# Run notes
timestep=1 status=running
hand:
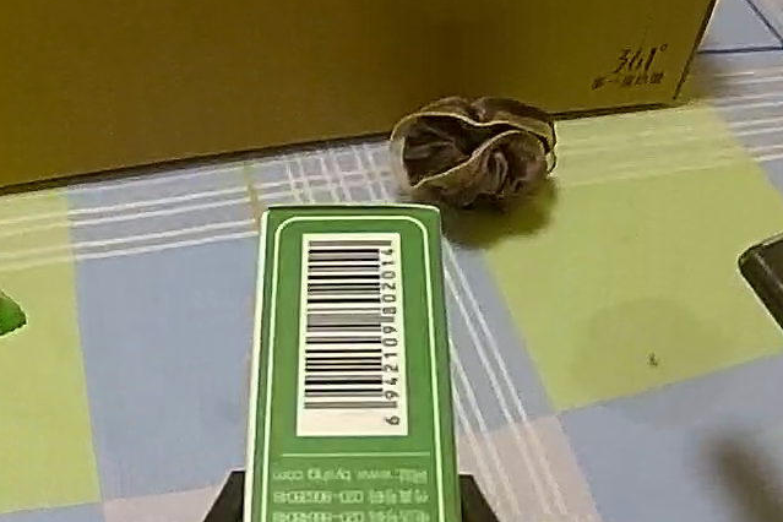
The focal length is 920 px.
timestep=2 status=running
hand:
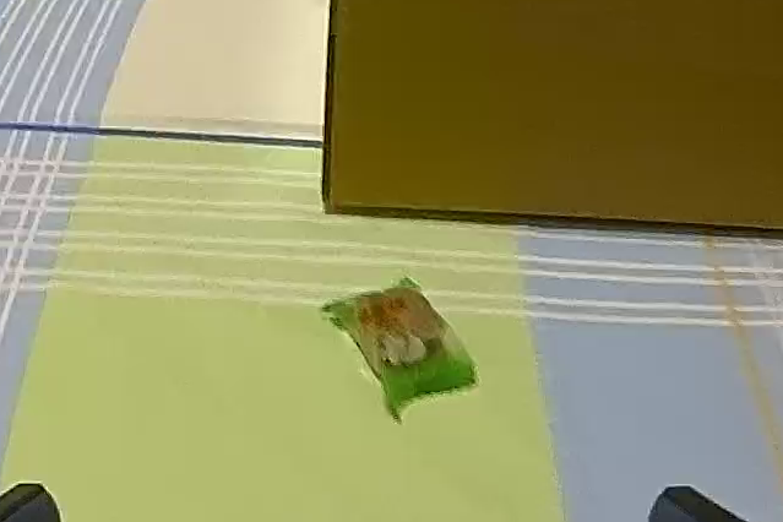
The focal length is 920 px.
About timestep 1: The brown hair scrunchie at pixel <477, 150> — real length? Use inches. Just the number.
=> 2.4
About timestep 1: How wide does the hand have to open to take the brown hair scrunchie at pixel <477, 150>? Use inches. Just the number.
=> 1.6
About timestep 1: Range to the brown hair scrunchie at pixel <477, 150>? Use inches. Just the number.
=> 12.8
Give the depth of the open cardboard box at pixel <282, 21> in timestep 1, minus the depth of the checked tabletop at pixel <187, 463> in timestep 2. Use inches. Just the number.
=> 3.1
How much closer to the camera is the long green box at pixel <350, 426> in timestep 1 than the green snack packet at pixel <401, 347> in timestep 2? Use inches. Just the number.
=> 4.7
